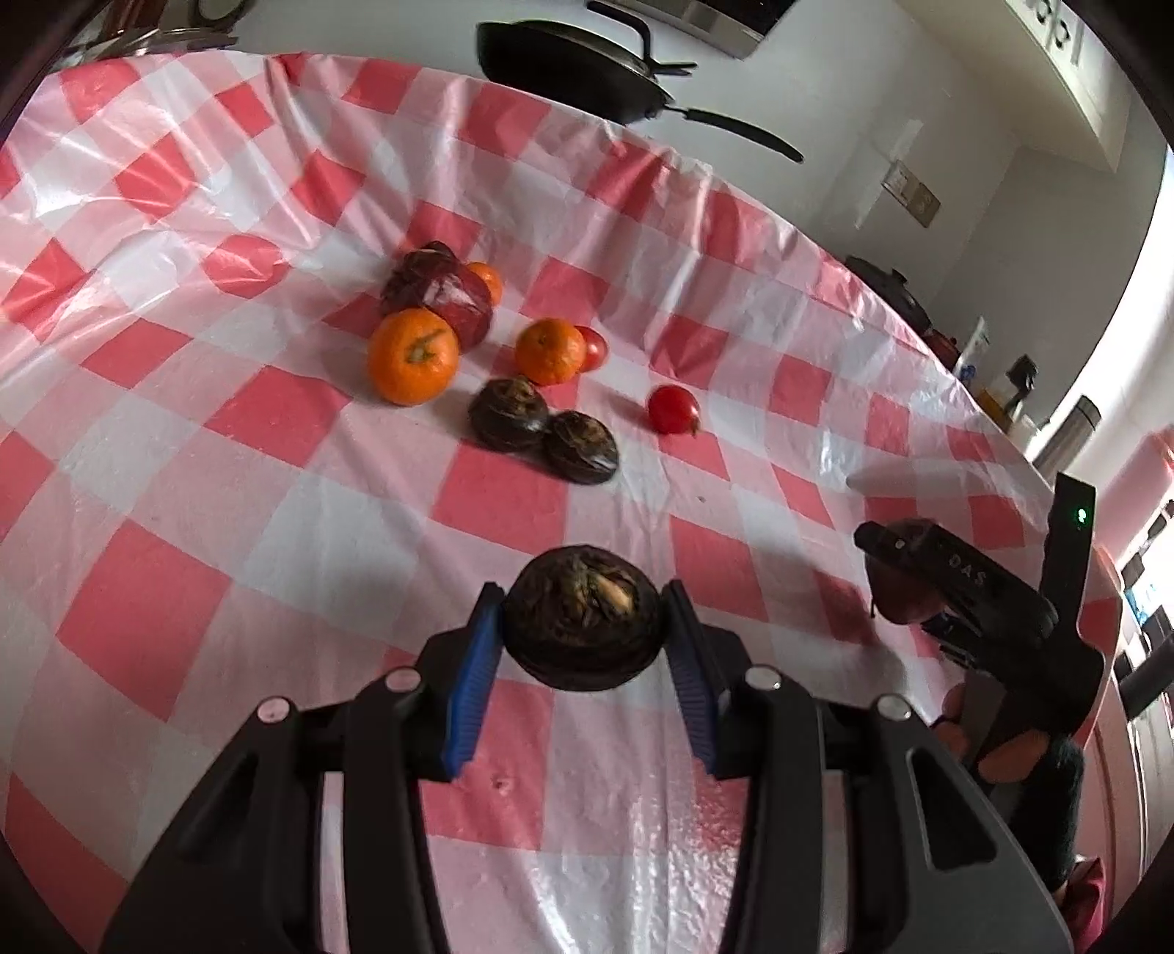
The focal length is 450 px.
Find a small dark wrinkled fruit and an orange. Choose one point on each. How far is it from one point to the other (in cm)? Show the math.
Small dark wrinkled fruit: at (507, 415), depth ≈ 20.0 cm
Orange: at (413, 352), depth ≈ 17.8 cm
Gap in the image plane ≈ 4.6 cm
Depth gap = 20.0 - 17.8 = 2.2 cm
Straight-line distance = sqrt(gap in the image plane^2 + depth gap^2) = sqrt(4.6^2 + 2.2^2) = 5.1 cm
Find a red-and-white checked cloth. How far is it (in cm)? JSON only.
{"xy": [221, 528], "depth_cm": 11.7}
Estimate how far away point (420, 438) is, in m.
0.192
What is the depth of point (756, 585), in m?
0.223
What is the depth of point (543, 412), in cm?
20.9
